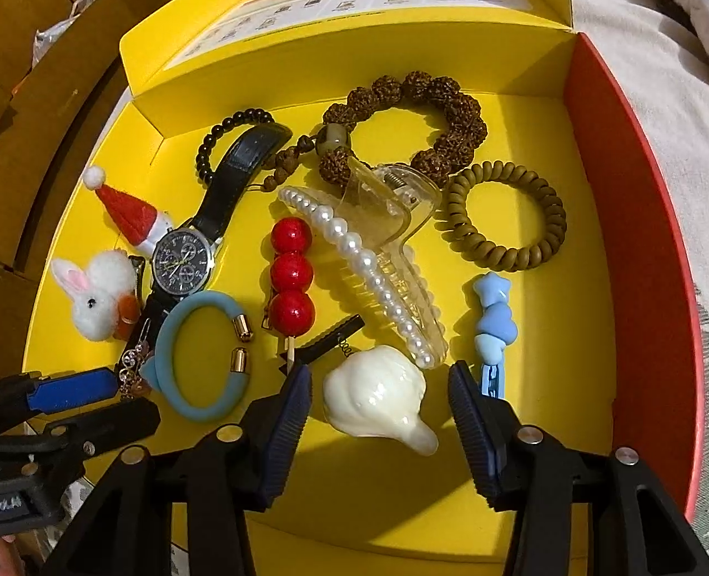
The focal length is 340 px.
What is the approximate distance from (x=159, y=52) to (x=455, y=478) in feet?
1.209

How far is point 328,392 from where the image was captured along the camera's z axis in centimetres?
10.5

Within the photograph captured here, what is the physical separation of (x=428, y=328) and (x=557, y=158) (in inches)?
4.69

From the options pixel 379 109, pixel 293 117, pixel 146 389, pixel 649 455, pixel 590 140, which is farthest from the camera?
pixel 293 117

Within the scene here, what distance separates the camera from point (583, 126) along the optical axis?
139mm

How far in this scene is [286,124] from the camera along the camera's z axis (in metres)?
0.208

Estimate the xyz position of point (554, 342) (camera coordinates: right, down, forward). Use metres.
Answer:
(0.080, 0.022, 0.120)

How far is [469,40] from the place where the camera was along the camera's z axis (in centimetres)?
14.8

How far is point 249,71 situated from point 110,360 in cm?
21.2

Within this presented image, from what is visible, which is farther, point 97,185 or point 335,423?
point 97,185

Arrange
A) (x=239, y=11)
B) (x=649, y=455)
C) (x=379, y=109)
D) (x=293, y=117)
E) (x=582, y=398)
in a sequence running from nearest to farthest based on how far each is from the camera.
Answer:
(x=649, y=455), (x=582, y=398), (x=379, y=109), (x=293, y=117), (x=239, y=11)

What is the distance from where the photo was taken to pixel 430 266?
14.5 cm

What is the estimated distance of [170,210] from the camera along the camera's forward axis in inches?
8.27

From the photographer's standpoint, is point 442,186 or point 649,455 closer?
point 649,455

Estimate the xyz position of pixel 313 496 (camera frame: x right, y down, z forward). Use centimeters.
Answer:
(-1.9, 8.7, 12.4)

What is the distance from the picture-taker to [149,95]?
0.680 ft

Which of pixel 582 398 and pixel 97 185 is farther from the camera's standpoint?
pixel 97 185

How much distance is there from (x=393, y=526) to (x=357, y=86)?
238 millimetres

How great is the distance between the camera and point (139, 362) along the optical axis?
156 millimetres

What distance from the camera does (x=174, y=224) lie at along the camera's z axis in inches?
7.95

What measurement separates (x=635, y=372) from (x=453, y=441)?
7.5cm

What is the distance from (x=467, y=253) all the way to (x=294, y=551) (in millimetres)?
143

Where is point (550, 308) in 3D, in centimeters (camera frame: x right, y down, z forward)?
(8.0, 0.9, 12.5)
